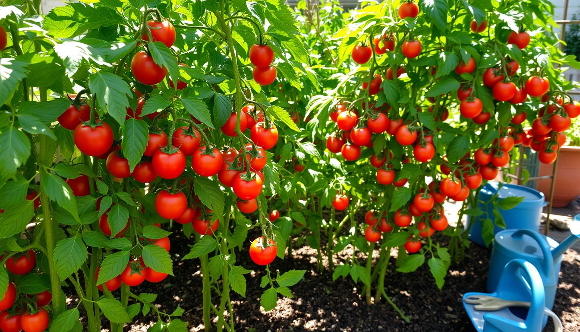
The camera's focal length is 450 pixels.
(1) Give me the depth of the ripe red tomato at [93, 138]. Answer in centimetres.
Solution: 70.6 cm.
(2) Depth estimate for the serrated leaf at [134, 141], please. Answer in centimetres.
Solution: 69.8 cm.
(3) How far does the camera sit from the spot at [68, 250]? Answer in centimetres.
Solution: 74.2 cm.
